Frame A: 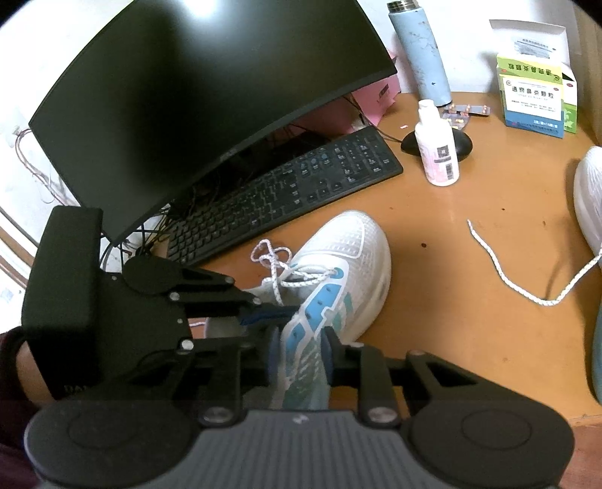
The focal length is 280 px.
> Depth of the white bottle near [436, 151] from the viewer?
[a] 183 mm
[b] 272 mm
b
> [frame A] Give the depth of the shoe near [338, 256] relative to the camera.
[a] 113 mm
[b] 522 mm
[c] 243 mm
c
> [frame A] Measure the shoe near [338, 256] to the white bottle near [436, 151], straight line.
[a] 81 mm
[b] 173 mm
b
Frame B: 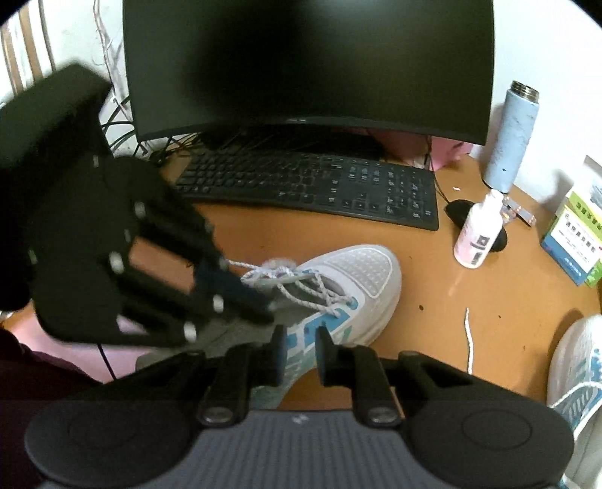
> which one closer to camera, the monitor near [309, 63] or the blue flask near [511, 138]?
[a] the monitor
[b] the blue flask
a
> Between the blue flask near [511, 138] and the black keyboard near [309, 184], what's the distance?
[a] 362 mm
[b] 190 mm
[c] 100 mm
a
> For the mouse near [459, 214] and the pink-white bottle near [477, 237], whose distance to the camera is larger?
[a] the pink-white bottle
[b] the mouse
b
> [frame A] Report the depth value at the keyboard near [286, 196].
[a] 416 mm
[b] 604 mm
a
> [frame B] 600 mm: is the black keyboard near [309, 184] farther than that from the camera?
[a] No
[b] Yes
a
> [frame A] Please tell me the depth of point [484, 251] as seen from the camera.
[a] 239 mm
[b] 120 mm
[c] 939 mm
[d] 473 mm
a
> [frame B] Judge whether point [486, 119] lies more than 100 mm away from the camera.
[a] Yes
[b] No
a
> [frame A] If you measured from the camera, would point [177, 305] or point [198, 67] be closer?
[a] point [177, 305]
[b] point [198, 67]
a
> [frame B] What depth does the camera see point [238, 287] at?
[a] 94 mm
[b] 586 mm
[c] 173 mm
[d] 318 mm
c
